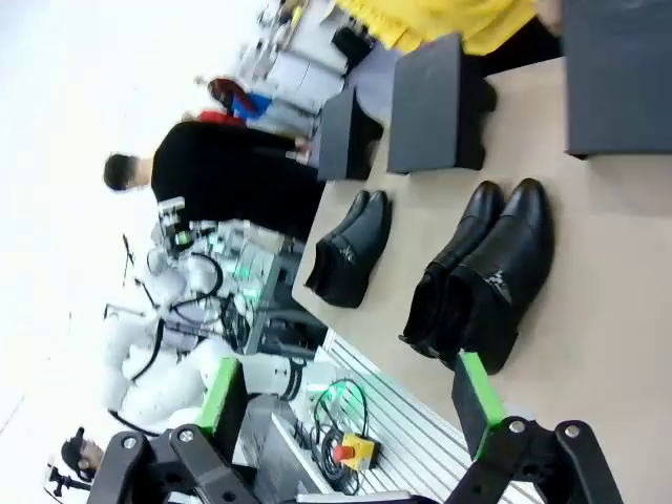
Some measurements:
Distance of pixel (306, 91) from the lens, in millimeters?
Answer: Pixel (306, 91) sits about 4310 millimeters away.
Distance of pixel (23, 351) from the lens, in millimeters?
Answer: Pixel (23, 351) sits about 3594 millimeters away.
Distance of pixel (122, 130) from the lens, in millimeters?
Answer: Pixel (122, 130) sits about 4669 millimeters away.
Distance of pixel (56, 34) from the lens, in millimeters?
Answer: Pixel (56, 34) sits about 3671 millimeters away.
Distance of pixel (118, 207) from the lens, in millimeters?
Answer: Pixel (118, 207) sits about 4899 millimeters away.
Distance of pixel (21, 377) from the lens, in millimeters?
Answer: Pixel (21, 377) sits about 3010 millimeters away.
